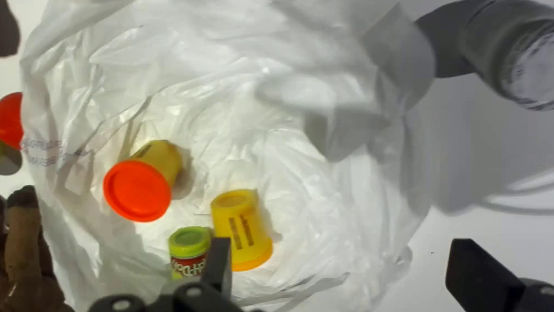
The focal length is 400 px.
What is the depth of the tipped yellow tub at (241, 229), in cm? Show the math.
True size ≈ 6.8 cm
Edges: (228, 191), (253, 268)
Size in the image = √((253 - 228)² + (268 - 191)²) = 81 px
Depth = focal length × true size / size in the image = 400 × 6.8 / 81 = 33.6 cm
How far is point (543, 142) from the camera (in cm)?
29.8
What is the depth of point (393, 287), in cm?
40.0
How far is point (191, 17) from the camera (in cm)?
24.5
